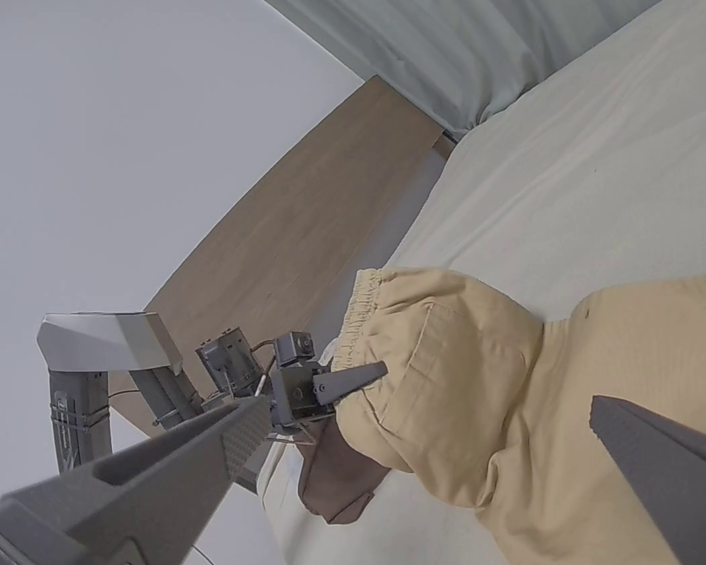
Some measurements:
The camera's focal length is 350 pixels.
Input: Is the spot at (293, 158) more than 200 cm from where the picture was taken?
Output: No
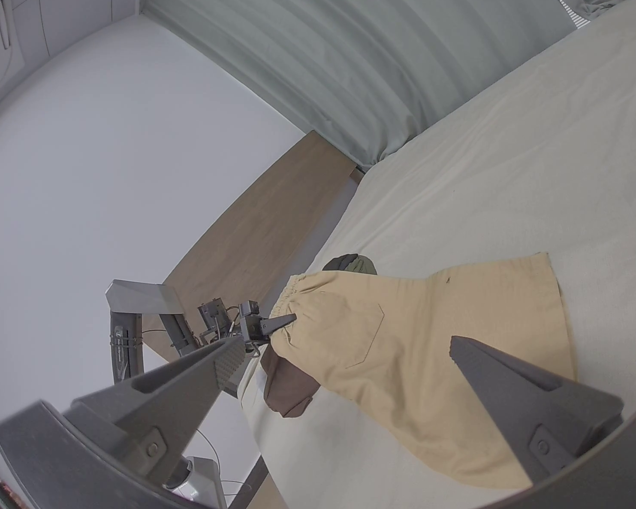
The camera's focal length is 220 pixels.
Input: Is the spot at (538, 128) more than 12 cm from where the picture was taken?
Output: Yes
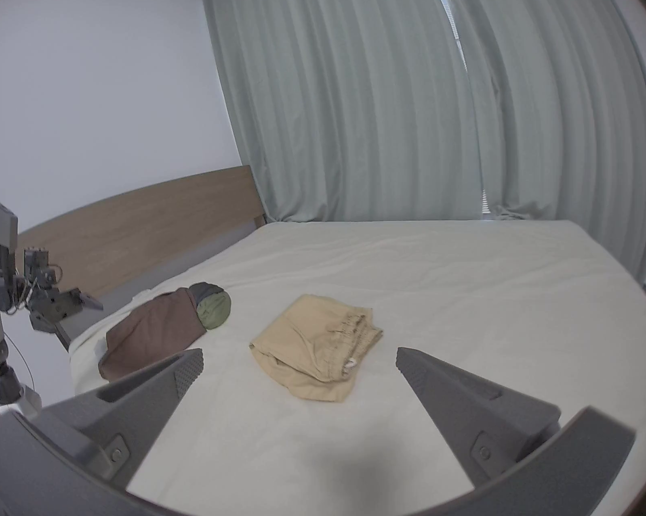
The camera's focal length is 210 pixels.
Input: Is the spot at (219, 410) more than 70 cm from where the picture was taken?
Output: No
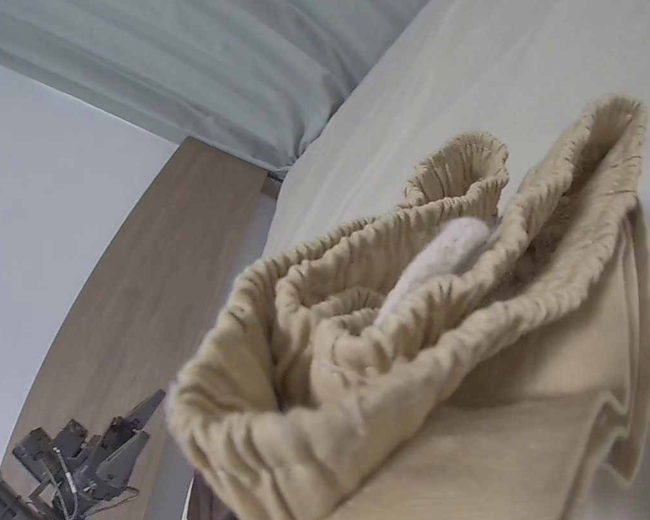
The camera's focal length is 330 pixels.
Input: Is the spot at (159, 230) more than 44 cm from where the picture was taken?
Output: Yes
